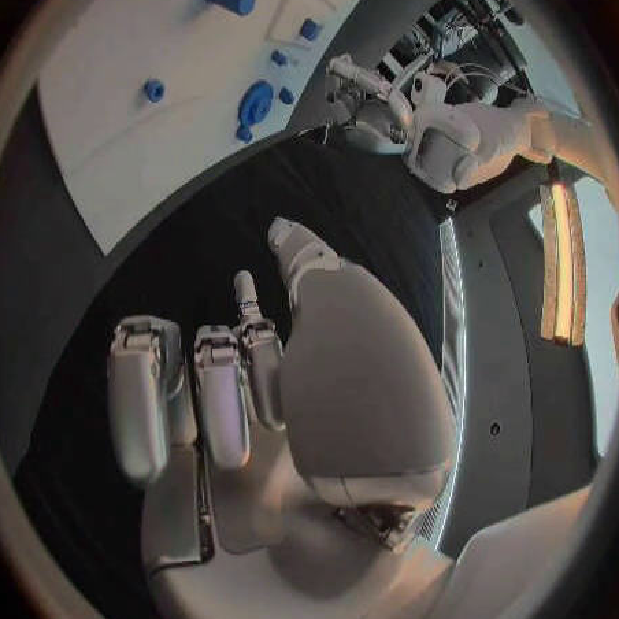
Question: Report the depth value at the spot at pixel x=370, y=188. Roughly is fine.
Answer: approximately 1.3m

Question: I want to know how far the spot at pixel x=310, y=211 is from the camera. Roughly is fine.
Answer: approximately 0.9m

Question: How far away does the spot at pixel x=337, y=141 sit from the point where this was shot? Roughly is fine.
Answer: approximately 1.2m

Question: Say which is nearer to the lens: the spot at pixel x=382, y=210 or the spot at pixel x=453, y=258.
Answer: the spot at pixel x=382, y=210

